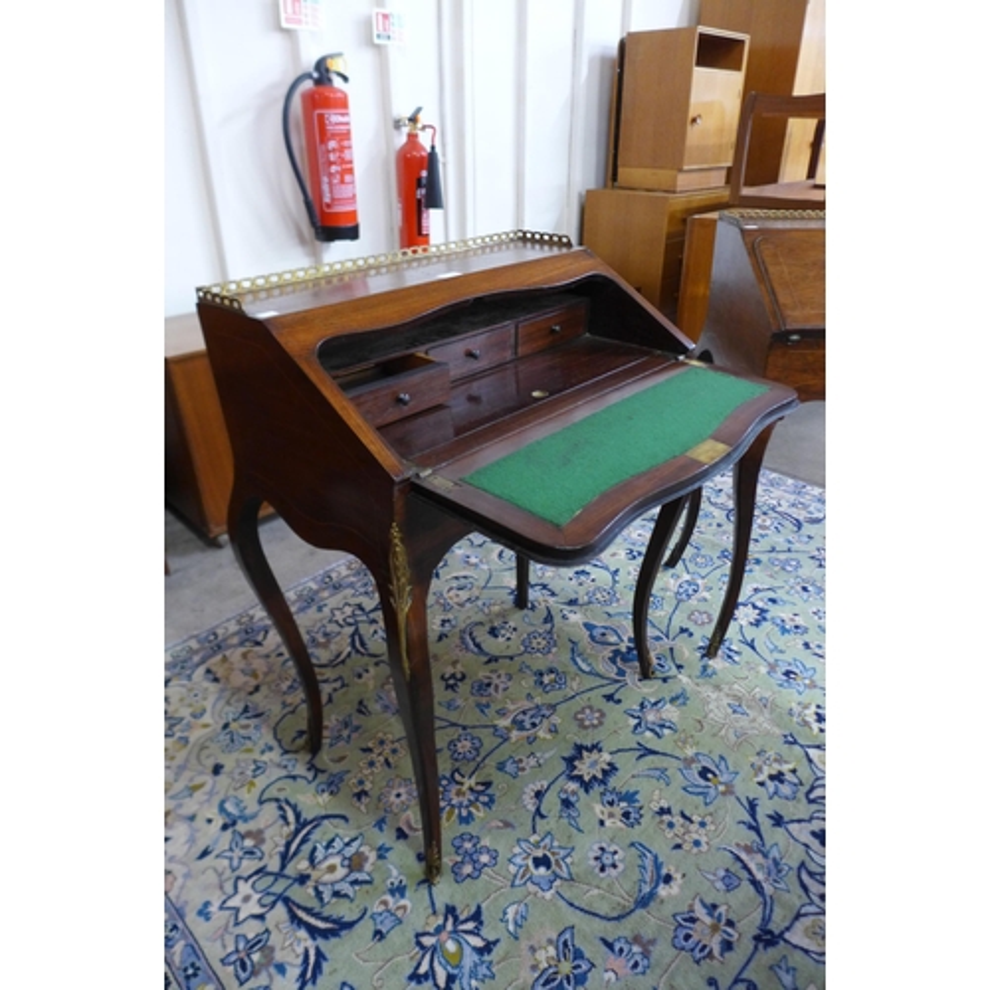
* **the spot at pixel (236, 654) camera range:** 2.24 meters
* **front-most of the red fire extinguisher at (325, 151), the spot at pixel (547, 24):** the red fire extinguisher at (325, 151)
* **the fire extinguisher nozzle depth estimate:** 2.87 meters
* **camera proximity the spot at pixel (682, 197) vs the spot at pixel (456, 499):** the spot at pixel (456, 499)
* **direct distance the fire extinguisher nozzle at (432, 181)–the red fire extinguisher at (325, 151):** 0.40 meters
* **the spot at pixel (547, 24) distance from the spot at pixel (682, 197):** 0.77 meters
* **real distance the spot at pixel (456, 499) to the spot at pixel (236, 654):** 1.08 meters
